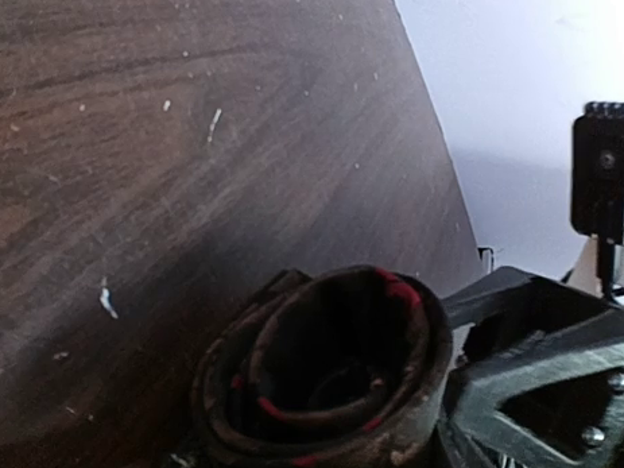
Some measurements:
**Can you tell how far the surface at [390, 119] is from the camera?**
28.4cm.

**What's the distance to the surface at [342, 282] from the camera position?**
11.2cm.

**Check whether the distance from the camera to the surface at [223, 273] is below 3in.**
Nope.

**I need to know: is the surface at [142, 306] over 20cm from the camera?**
Nope.

